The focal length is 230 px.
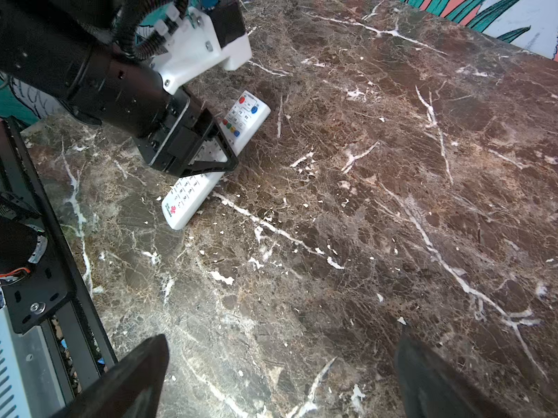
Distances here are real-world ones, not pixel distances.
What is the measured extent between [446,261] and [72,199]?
1.703ft

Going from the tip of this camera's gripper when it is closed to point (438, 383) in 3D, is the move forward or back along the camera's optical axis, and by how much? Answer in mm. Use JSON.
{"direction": "back", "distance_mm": 27}

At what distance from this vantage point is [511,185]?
0.951 ft

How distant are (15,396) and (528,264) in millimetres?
572

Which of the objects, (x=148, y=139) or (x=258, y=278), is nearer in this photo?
(x=148, y=139)

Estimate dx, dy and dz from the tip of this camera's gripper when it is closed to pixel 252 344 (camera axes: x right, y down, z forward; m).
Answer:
(-0.028, 0.083, 0.154)

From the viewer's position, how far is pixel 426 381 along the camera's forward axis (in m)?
0.071

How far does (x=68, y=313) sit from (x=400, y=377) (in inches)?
14.52

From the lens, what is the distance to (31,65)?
14.5 centimetres

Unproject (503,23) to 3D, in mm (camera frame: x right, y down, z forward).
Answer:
(387, -300, 415)

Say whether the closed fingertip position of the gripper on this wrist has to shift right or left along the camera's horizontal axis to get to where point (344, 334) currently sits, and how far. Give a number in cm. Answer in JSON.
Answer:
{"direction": "right", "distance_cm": 6.9}

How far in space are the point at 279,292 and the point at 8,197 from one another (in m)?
0.424

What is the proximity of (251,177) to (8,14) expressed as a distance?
9.47 inches

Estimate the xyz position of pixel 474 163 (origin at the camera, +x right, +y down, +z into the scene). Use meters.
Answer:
(0.256, -0.056, 0.308)

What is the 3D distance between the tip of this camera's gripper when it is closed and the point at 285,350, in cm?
17.2

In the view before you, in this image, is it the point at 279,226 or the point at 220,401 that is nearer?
the point at 220,401

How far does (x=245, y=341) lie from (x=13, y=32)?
0.911 ft

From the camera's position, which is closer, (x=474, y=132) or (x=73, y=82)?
(x=73, y=82)

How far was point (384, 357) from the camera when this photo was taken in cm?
22.9

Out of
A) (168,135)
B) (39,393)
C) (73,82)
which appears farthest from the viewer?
(39,393)

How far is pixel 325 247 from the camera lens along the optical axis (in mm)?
283

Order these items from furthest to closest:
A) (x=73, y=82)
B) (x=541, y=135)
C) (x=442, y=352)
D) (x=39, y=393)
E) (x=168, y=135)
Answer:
(x=541, y=135), (x=39, y=393), (x=442, y=352), (x=168, y=135), (x=73, y=82)

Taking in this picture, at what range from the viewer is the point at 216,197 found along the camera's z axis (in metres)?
0.331

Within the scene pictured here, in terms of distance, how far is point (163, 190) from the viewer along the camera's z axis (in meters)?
0.347

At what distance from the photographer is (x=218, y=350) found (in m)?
0.248

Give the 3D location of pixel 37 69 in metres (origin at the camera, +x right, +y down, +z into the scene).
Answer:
(-0.149, -0.080, 0.147)

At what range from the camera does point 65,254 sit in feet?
1.052
